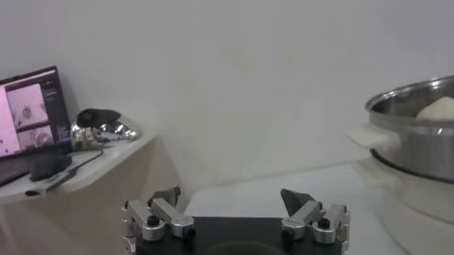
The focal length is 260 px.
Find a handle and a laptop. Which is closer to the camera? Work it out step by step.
Handle: at (373, 138), depth ~ 34.7 cm
Laptop: at (18, 117), depth ~ 85.3 cm
Depths: 34.7 < 85.3
Closer: handle
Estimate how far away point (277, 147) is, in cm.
75.0
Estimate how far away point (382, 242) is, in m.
0.422
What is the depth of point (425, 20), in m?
0.632
